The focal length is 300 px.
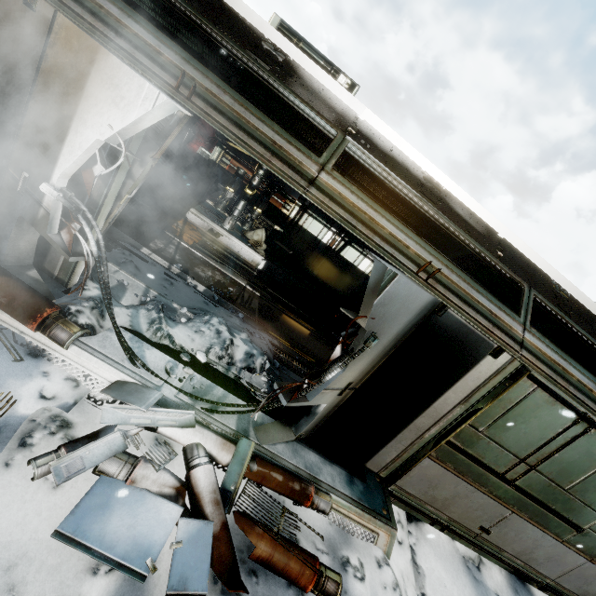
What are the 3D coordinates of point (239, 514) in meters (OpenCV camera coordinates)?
(-0.58, 2.15, 2.96)

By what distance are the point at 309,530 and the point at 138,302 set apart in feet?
12.6

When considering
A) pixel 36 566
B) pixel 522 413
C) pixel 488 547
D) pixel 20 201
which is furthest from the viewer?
pixel 488 547

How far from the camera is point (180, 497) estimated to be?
281 centimetres

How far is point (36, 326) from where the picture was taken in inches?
123

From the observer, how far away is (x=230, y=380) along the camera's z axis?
4375 millimetres

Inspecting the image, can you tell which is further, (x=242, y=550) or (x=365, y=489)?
(x=365, y=489)

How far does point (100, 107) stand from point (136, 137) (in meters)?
0.61

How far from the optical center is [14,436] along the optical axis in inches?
103

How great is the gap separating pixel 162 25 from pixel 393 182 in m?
7.40

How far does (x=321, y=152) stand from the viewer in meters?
8.09

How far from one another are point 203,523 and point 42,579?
3.71 feet

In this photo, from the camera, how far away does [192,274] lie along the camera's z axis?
7.18 meters

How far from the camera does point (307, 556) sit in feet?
9.75

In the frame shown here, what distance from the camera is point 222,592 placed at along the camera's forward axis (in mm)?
2553

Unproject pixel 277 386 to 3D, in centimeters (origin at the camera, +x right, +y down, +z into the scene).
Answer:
(-24, 102, 343)

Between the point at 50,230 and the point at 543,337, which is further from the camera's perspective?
the point at 543,337

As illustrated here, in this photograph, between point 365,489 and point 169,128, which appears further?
point 365,489

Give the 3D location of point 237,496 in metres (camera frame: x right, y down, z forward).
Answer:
(-0.69, 2.26, 3.38)

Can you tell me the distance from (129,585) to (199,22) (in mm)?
6178

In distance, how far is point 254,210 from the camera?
9.83 meters

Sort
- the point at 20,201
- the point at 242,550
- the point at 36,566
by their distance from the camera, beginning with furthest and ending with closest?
the point at 20,201 → the point at 242,550 → the point at 36,566

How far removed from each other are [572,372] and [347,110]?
5507 millimetres
